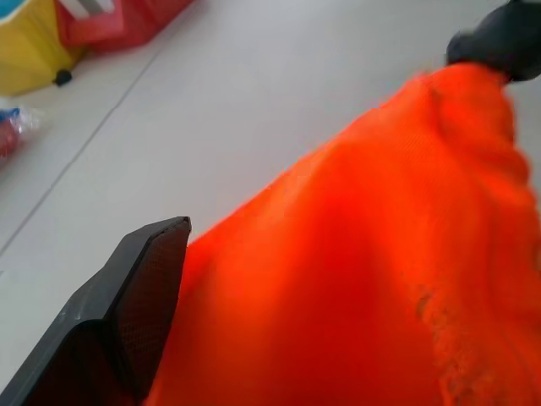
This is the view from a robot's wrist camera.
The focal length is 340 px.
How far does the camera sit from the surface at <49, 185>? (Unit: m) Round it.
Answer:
Roughly 0.24 m from the viewpoint.
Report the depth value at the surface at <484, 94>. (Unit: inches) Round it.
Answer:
Somewhere near 5 in.
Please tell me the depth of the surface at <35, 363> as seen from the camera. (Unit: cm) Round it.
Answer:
That's 5 cm.
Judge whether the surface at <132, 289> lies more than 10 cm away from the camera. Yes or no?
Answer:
no
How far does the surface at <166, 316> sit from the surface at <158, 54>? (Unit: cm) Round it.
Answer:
Close to 34 cm.
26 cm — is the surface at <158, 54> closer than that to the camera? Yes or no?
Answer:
no
